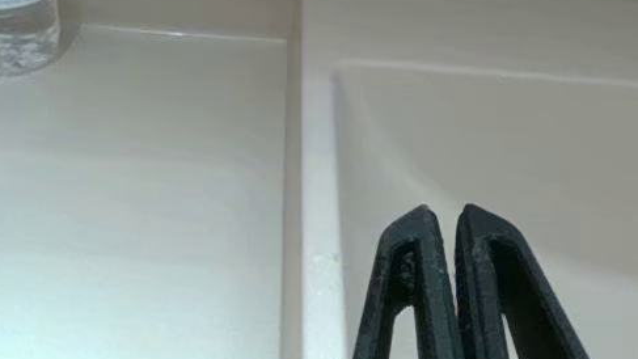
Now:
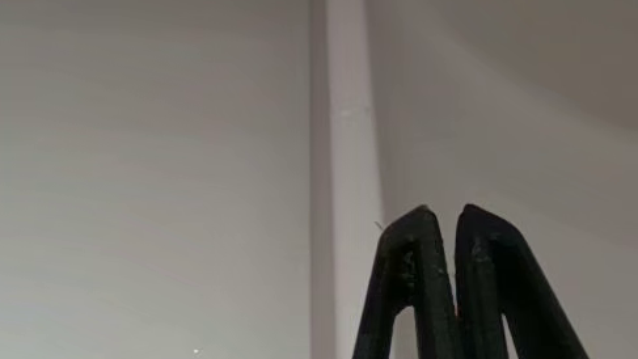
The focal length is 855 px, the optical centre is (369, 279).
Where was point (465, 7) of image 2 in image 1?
[427, 149]
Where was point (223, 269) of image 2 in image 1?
out of view
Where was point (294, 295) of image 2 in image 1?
out of view
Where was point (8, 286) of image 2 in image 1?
out of view
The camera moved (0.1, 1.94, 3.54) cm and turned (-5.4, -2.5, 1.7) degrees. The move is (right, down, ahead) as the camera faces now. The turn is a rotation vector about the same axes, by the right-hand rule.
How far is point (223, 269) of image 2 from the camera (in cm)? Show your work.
Same point in image 1: out of view, so can't triangulate
Depth by eye: about 32.7 cm
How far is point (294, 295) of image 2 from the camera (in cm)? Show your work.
Same point in image 1: out of view, so can't triangulate
Depth by eye: about 32.0 cm
